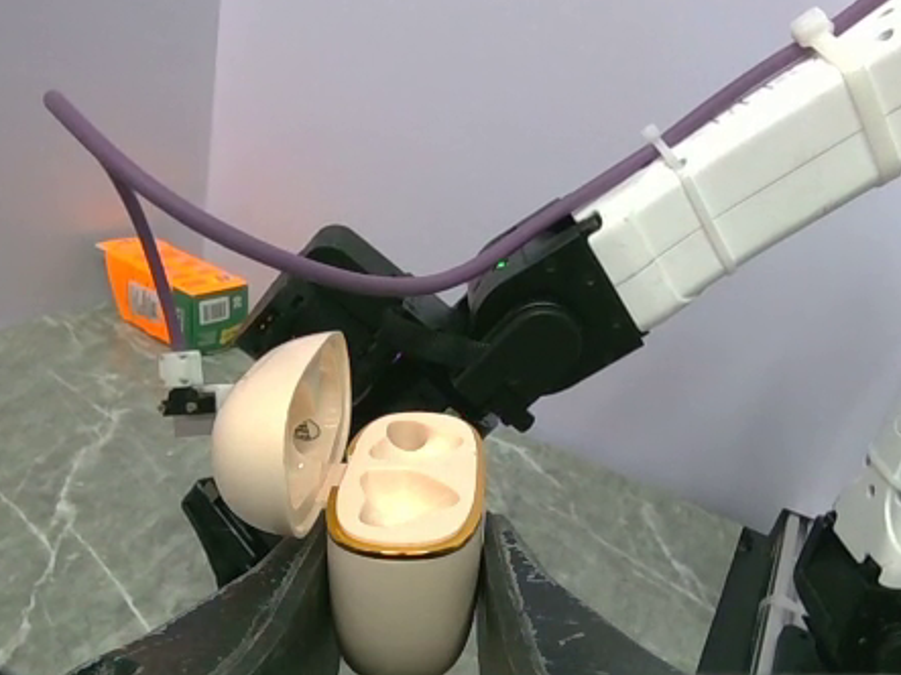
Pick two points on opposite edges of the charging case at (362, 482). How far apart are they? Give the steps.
Physical size ~ 5.1 cm
Endpoints: (266, 356), (471, 625)
Size in pixels = sqrt((471 - 266)**2 + (625 - 356)**2) = 338 px
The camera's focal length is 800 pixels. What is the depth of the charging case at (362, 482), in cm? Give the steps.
Distance = focal length * physical size / size in pixels = 800 * 5.1 / 338 = 12.1 cm
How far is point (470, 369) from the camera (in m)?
0.327
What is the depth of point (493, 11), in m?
0.709
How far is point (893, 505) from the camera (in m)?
0.402
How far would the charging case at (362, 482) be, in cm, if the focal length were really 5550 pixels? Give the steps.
Distance = focal length * physical size / size in pixels = 5550 * 5.1 / 338 = 83.7 cm
